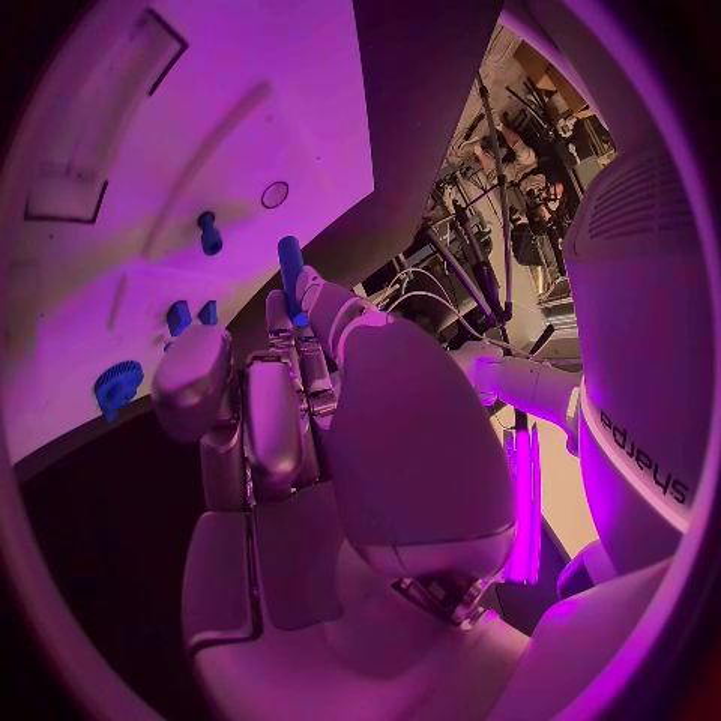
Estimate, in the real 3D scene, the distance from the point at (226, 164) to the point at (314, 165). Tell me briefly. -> Close to 7.2 cm.
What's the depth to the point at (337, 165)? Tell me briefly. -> Approximately 14.1 cm.
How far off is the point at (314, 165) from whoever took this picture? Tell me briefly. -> About 12.7 cm.
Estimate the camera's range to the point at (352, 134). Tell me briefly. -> Depth: 11.7 cm.
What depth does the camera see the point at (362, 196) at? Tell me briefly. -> Around 20.7 cm.
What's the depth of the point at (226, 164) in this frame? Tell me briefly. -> Roughly 7.7 cm.
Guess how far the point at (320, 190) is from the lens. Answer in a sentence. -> That's 15.6 cm.
